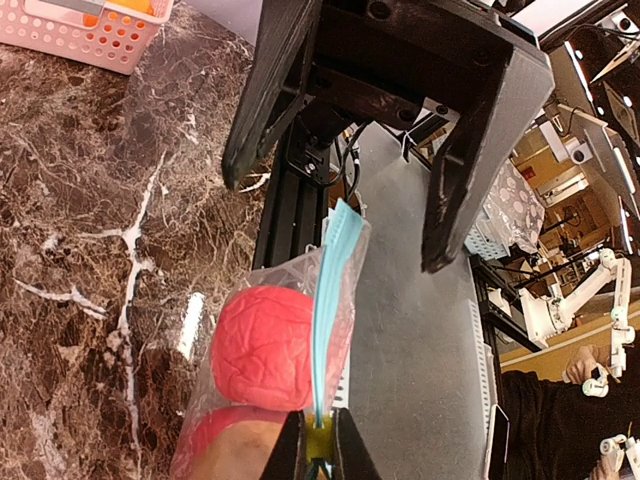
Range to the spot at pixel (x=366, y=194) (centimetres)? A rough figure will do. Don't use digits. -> Fifty-one centimetres
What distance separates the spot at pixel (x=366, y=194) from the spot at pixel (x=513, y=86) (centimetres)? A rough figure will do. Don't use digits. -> Forty-two centimetres
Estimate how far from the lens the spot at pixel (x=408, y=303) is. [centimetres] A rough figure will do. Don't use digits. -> Forty-six centimetres
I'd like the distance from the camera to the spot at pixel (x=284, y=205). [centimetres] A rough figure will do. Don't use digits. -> Thirty-eight centimetres
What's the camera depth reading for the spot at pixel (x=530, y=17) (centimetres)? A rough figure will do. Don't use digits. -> Forty-four centimetres
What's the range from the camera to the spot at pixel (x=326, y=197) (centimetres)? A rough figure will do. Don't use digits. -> Forty-four centimetres
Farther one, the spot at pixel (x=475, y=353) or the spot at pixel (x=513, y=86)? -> The spot at pixel (x=475, y=353)
